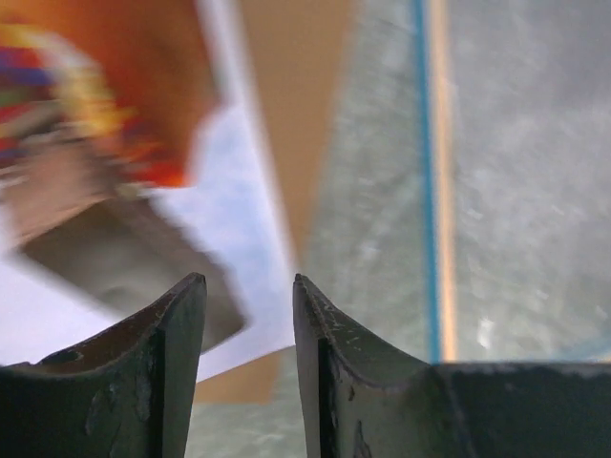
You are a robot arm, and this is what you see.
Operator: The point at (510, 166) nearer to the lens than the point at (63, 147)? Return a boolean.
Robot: false
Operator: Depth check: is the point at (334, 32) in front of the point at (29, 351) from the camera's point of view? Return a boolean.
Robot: false
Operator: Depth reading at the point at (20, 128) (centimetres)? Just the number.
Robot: 25.1
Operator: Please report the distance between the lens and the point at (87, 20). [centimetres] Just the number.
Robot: 25.5
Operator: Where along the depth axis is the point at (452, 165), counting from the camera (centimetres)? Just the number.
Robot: 40.1
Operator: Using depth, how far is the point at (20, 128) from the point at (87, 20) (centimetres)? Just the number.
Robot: 8.3
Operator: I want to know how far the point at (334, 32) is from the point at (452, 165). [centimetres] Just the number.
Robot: 16.6
